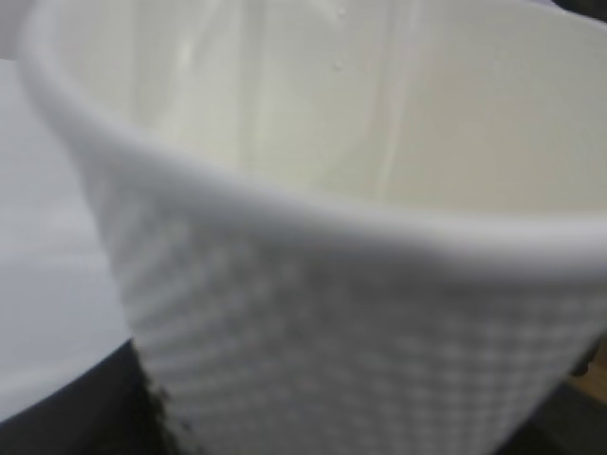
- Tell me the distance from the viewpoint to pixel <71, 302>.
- Estimated at 22.9 centimeters.
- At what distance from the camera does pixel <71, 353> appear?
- Maybe 20.7 centimeters.
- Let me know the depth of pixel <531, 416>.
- Somewhere near 6.9 centimeters.
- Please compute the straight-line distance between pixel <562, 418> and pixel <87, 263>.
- Looks like 24.0 centimeters.
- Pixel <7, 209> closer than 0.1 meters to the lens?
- no
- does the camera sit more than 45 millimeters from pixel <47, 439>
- yes
